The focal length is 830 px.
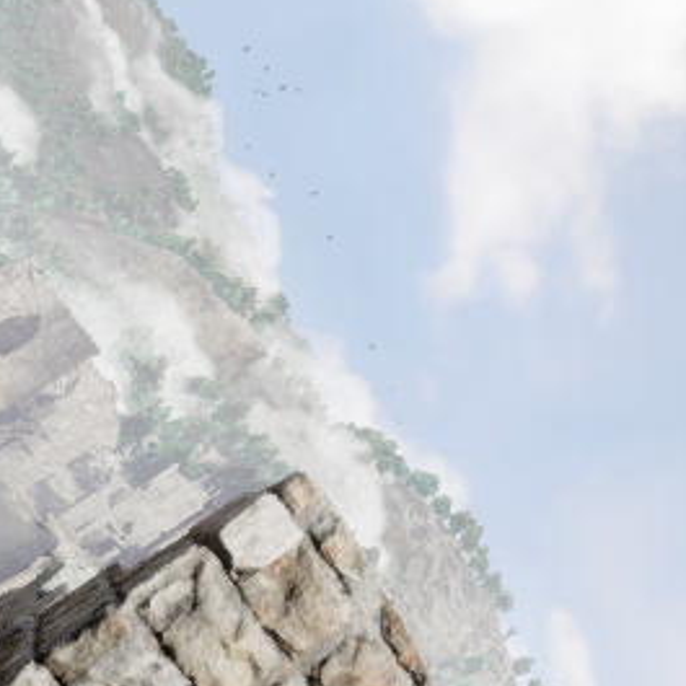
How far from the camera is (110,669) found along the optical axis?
3364mm

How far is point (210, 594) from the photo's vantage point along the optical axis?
3.50m

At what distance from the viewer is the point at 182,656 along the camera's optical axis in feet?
11.3

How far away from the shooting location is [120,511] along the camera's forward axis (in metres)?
72.8

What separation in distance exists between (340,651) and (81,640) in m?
1.01

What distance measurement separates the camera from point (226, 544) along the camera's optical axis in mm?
3536

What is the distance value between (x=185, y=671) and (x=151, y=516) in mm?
72753

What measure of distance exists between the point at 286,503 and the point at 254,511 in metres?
0.14

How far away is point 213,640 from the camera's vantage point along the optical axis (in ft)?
11.4

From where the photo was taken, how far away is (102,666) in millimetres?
3360

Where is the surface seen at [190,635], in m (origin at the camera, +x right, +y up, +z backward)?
(-0.60, -1.22, -3.45)

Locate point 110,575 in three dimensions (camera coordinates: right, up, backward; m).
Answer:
(-1.09, -1.18, -4.27)

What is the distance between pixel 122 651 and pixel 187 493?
73.0m

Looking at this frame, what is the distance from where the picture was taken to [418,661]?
3.67m

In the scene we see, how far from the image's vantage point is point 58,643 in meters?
3.38

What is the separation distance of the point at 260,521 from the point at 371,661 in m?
0.81

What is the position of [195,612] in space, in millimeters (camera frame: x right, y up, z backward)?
(-578, -1127, -3476)
